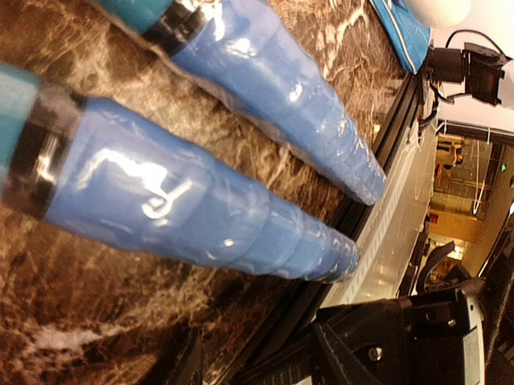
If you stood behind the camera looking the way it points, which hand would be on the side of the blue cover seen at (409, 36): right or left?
right
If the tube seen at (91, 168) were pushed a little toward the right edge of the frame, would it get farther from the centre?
no
